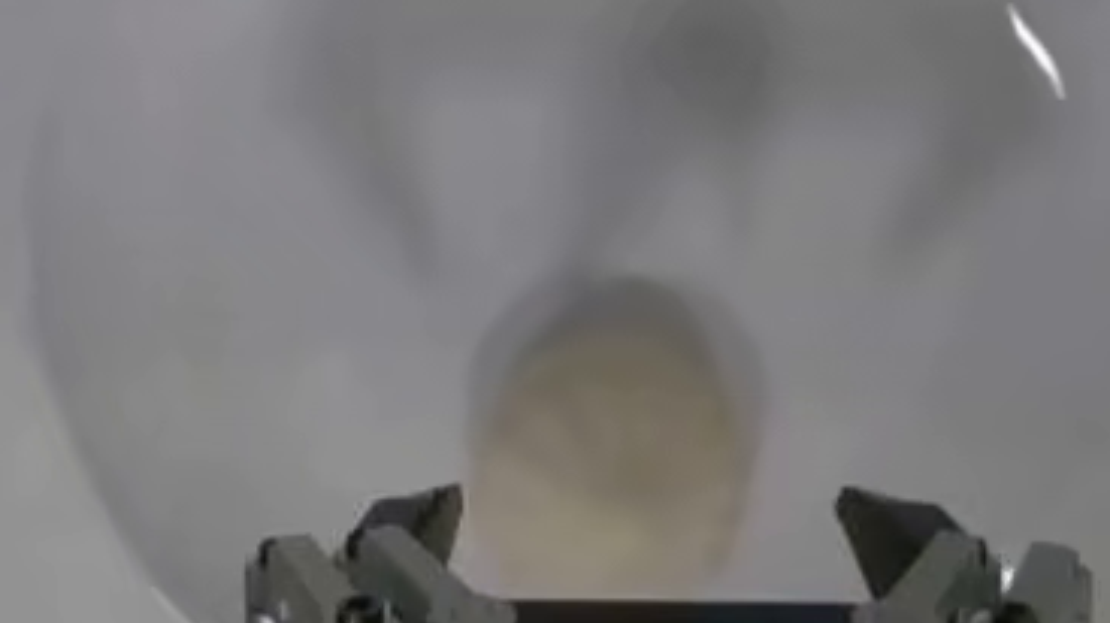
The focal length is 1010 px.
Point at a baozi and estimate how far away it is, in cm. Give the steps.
Location: (618, 443)
Edges: (475, 534), (734, 397)
Span in pixels = sqrt((734 - 475)**2 + (534 - 397)**2) = 293 px
Actual span ~ 8.6 cm
Depth = focal length * actual span / span in pixels = 1010 * 8.6 / 293 = 29.6 cm
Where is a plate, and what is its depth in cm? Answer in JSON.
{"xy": [237, 170], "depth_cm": 27.4}
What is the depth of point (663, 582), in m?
0.29
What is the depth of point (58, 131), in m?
0.26
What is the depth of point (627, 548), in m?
0.29
